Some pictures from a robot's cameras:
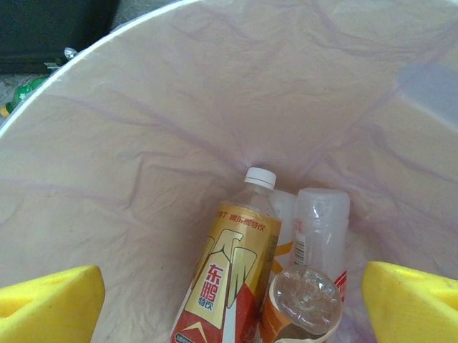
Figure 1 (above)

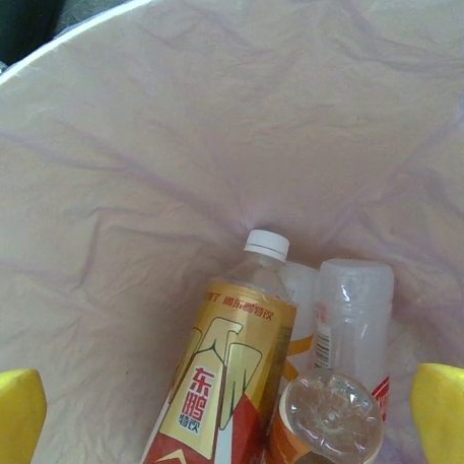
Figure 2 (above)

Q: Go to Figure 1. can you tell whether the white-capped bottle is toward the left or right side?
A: right
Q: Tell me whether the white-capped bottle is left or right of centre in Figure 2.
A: right
